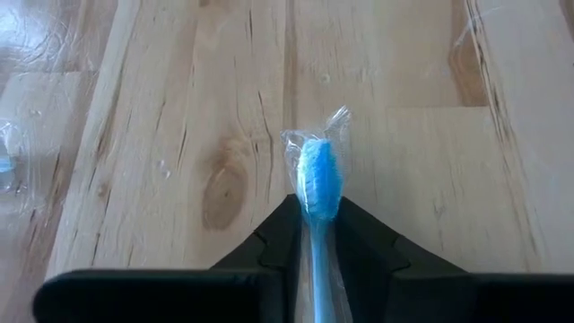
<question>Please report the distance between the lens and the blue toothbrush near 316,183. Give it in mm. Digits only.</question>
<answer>101</answer>
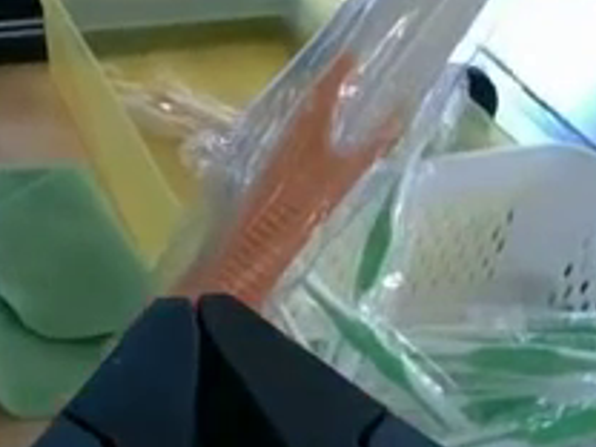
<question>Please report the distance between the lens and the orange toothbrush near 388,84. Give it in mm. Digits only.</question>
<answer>121</answer>
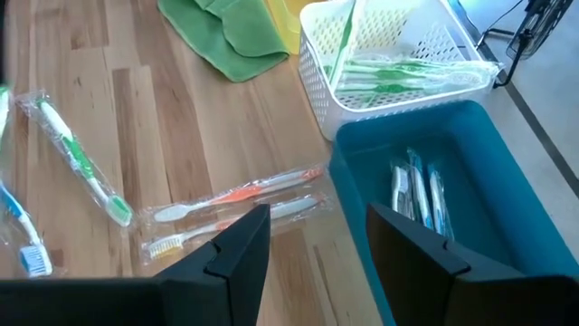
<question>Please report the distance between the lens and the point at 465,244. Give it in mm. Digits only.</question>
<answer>329</answer>
